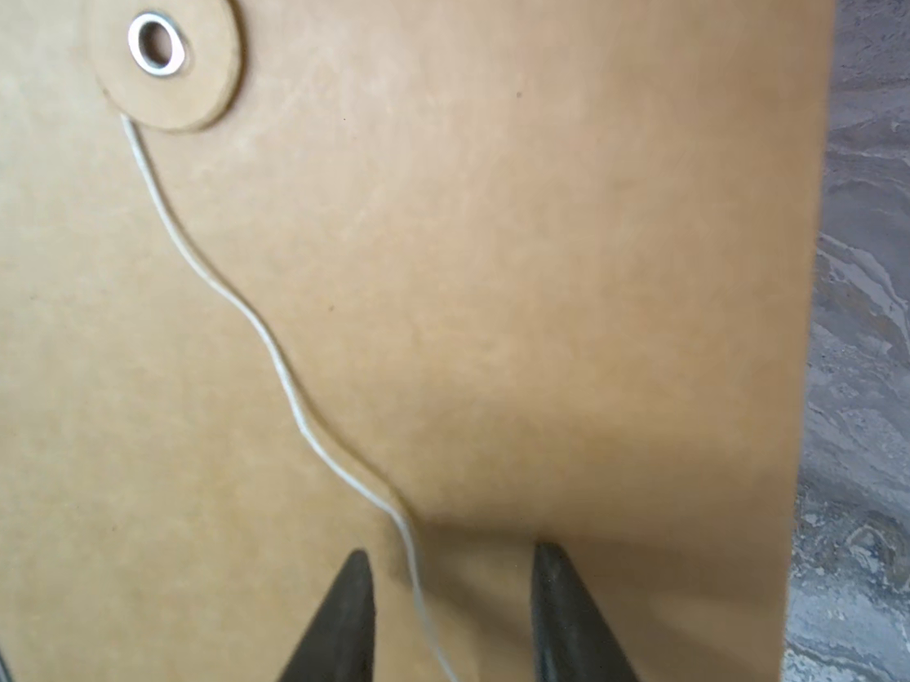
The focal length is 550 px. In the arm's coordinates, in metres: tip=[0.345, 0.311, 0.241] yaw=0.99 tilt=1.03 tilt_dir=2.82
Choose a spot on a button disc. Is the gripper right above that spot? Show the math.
Button disc: at (165, 39)
Going straight down, the gripper lands at: (462, 580)
Gap right in the picture ≈ -0.020 m
Gap up in the picture ≈ 0.063 m
Picture right, in the arm's axes = (cos(yaw), sin(yaw)) = (cos(0.99), sin(0.99)) = (0.549, 0.836)
Picture up, in the arm's axes = (-sin(yaw), cos(yaw)) = (-0.836, 0.549)
Move = gap right × picture right + gap up × picture up = -0.020 × (0.549, 0.836) + 0.063 × (-0.836, 0.549) = (-0.064, 0.018) m
Goal = tip + move = (0.345, 0.311) + (-0.064, 0.018) = (0.281, 0.329) m
Distance to move = √((-0.064)² + 0.018²) = 0.066 m
Lined up (within 0.02 m)? 0.066 ≥ 0.02, so no
